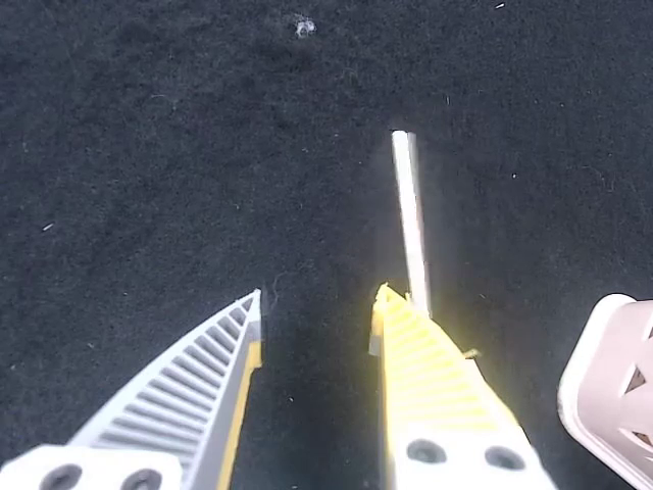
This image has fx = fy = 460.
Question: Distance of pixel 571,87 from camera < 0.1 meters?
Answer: Nope

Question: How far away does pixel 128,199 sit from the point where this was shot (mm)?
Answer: 158 millimeters

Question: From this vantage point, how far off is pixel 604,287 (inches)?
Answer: 9 inches

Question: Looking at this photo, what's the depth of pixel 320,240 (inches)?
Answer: 7 inches

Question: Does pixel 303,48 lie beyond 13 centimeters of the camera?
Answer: Yep

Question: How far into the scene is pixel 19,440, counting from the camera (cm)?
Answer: 14 centimeters

